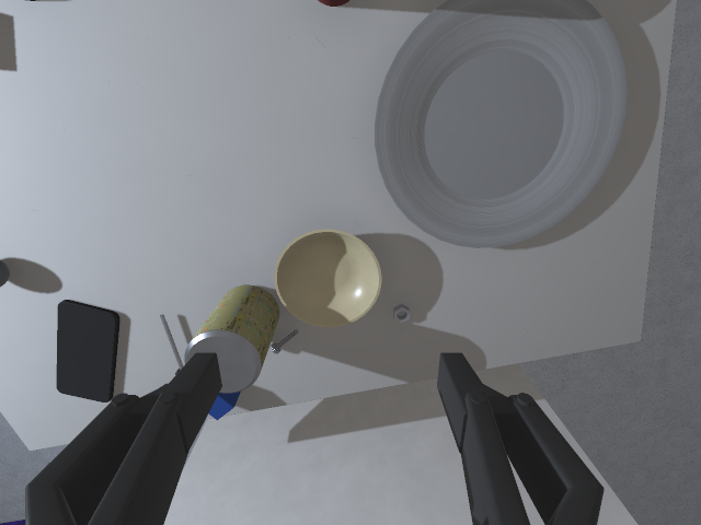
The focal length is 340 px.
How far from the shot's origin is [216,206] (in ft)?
1.270

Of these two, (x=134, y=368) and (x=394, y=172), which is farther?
(x=134, y=368)

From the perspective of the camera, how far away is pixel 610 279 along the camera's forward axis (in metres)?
0.426

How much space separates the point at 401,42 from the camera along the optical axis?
33.2 centimetres

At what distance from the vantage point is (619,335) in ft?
1.493

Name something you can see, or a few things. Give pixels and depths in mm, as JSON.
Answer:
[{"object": "phone", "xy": [87, 350], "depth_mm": 443}, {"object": "bolt", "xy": [277, 346], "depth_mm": 443}, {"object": "can", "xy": [238, 335], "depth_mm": 324}, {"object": "plate", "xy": [500, 117], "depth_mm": 354}, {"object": "bowl", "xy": [328, 278], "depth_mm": 416}, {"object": "nut", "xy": [402, 317], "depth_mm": 435}]

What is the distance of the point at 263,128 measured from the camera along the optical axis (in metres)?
0.359

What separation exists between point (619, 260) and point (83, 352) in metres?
0.682

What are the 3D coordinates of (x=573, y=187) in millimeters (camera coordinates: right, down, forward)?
(240, -81, 371)

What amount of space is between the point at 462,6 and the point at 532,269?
11.44 inches

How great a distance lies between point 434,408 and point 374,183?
2.300 ft

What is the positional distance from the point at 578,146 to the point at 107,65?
0.482 m

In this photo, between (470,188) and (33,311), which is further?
(33,311)

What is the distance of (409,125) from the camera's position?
350 millimetres

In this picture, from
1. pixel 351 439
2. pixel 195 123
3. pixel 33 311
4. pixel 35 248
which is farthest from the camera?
pixel 351 439

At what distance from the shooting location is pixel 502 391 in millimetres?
881

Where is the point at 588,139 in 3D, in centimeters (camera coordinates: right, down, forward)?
(24.6, -12.7, 35.5)

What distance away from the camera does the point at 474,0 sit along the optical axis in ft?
1.011
